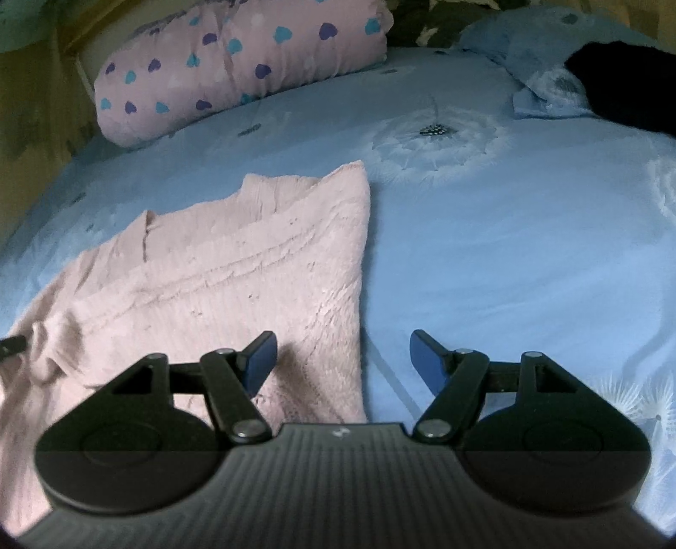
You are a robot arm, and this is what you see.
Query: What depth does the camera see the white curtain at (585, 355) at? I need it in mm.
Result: not in view
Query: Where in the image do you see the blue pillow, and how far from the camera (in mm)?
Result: (521, 50), 415 millimeters
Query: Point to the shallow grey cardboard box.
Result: can't see any shallow grey cardboard box
